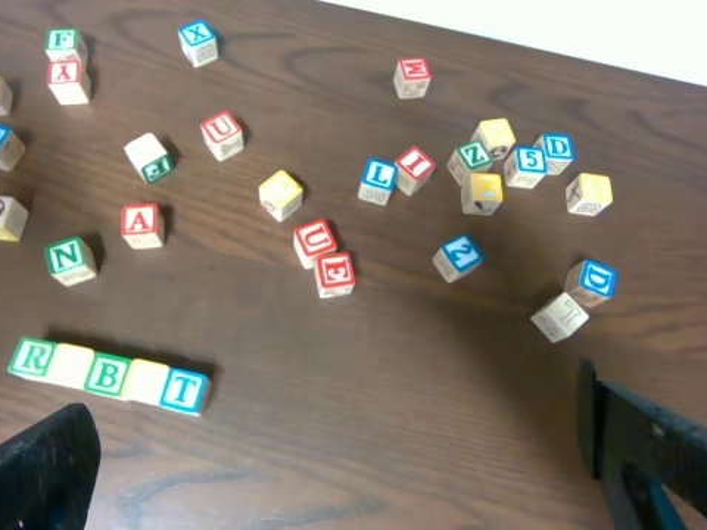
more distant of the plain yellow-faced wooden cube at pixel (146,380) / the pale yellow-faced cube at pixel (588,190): pale yellow-faced cube
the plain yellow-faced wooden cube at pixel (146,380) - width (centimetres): 3
